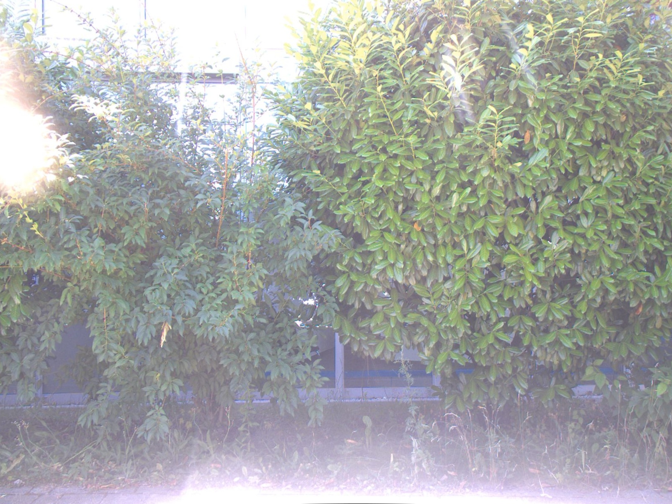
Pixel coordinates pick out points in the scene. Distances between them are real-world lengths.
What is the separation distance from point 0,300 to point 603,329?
12.9 ft

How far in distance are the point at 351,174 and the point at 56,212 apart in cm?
185

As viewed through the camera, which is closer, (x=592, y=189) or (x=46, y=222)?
(x=46, y=222)

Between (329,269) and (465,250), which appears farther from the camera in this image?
(329,269)

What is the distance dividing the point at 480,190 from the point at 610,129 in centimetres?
92

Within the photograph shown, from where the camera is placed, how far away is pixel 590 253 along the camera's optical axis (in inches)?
168

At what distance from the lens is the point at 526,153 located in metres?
4.32

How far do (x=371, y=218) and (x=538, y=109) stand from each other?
3.95 feet

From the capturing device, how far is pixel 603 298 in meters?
4.28

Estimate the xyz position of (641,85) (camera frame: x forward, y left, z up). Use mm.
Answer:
(4037, -1843, 960)

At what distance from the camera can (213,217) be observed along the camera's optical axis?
4.37 m

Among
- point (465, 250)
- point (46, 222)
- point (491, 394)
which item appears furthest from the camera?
point (491, 394)

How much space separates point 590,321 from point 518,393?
2.68 ft

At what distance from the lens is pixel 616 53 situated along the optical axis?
4.88 m

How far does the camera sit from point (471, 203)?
401 centimetres

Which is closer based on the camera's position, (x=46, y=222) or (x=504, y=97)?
(x=46, y=222)

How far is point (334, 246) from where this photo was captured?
4250 millimetres

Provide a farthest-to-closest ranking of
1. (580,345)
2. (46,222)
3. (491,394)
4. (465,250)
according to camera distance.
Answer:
(491,394) → (580,345) → (465,250) → (46,222)

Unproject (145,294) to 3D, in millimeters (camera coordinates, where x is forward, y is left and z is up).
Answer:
(4114, 1144, -245)

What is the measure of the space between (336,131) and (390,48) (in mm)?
606

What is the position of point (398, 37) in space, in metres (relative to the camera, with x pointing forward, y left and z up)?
(3.97, -0.37, 1.20)

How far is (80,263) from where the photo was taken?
3.70m

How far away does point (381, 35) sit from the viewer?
4031mm
